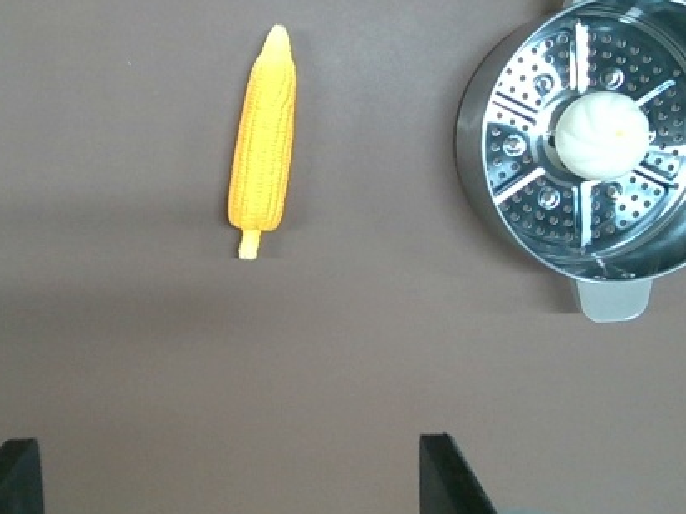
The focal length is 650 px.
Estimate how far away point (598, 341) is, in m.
0.622
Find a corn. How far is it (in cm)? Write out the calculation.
Position in the image: (261, 152)
Edge pixels: (248, 257), (279, 25)
Size in the image = sqrt((279 - 248)^2 + (257 - 25)^2) = 234 px
Physical size: about 20.7 cm
Depth = focal length * physical size / size in the image = 650 * 20.7 / 234 = 57.5 cm
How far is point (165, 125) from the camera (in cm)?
59.2
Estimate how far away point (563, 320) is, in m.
0.618
